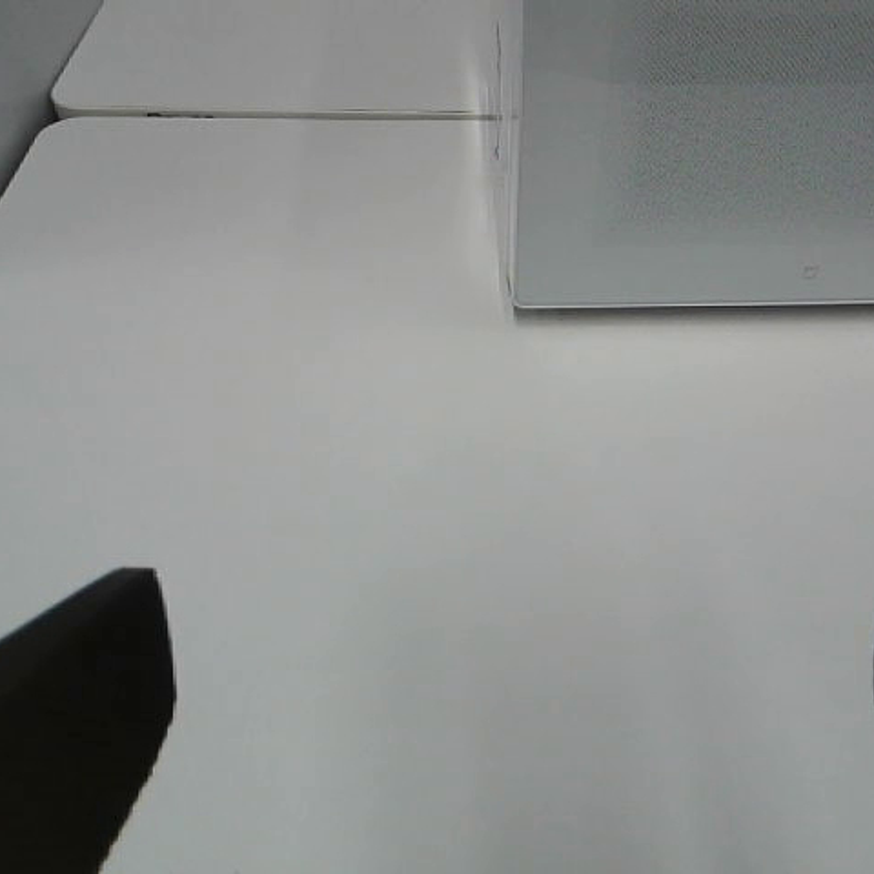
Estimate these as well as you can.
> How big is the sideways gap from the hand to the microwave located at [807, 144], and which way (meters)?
Approximately 0.139m right.
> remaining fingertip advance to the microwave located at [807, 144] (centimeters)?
Around 34.8cm to go.
